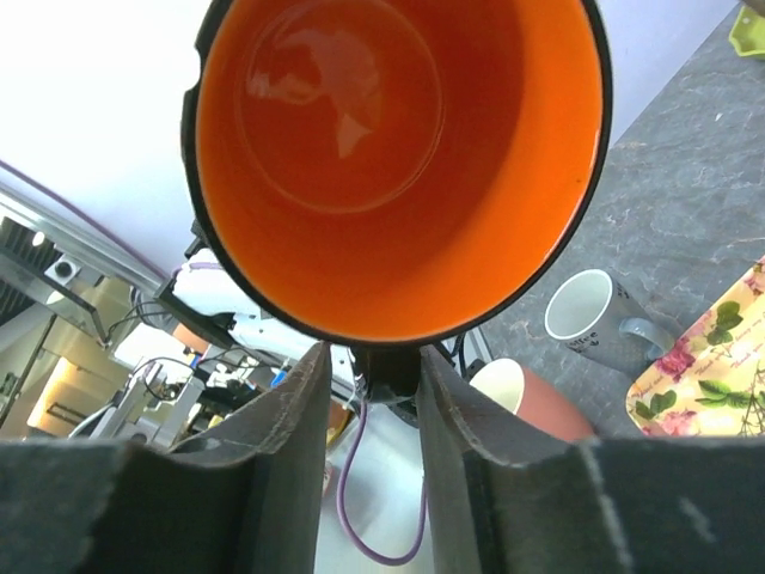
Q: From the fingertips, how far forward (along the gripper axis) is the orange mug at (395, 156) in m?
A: 0.057 m
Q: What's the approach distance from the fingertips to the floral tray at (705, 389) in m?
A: 0.084 m
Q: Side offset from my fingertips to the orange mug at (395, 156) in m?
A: right by 0.007 m
